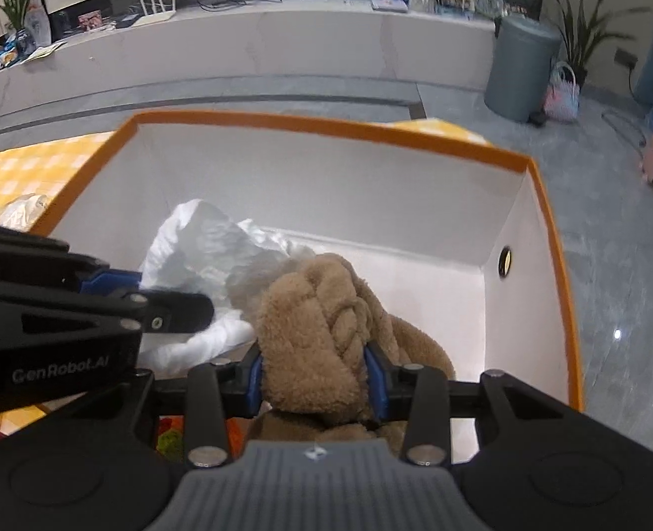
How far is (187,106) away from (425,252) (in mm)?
1358

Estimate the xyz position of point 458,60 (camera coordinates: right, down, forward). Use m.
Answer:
(0.545, -0.842, 1.302)

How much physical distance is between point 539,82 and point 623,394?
43.72 inches

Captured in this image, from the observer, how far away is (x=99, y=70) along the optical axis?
1.403m

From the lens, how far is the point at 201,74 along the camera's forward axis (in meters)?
1.451

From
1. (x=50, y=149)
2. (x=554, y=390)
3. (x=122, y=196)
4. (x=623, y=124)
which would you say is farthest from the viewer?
(x=623, y=124)

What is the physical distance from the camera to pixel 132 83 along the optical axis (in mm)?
1470

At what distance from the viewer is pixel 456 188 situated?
0.768 feet

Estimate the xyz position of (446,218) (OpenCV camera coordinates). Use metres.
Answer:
(0.086, -0.033, 0.255)

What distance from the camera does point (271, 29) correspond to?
1276 mm

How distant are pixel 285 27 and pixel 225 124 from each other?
1346 millimetres

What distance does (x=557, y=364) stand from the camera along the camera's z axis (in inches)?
5.56

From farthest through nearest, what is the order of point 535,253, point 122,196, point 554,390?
point 122,196 → point 535,253 → point 554,390

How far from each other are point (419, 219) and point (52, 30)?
7.807 feet

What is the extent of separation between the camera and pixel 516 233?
0.219 m

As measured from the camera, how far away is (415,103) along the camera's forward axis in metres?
1.304

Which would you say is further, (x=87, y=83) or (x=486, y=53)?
(x=87, y=83)

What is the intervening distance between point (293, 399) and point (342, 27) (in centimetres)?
151.4

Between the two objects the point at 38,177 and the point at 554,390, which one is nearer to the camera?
the point at 554,390

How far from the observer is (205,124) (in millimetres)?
238

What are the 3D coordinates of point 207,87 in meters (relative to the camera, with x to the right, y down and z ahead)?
(-0.510, -0.762, 1.416)

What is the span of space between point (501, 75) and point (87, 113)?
1.799 metres

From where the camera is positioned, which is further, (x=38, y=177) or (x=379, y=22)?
(x=379, y=22)
